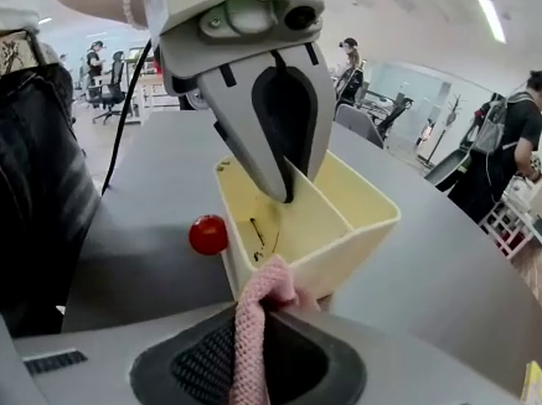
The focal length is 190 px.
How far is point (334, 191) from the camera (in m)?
0.154
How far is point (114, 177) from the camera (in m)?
0.260
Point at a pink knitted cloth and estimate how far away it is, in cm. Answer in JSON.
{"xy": [272, 281], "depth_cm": 9.4}
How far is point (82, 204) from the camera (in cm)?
17.8
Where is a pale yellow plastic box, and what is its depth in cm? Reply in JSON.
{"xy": [339, 218], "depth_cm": 9.4}
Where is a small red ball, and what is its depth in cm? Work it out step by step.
Location: (208, 230)
Edge pixels: (208, 216), (208, 254)
Apparent span = 254 − 216 = 38 px
True span ≈ 3.3 cm
Distance from the camera = focal length × true span ÷ apparent span = 190 × 3.3 ÷ 38 = 16.5 cm
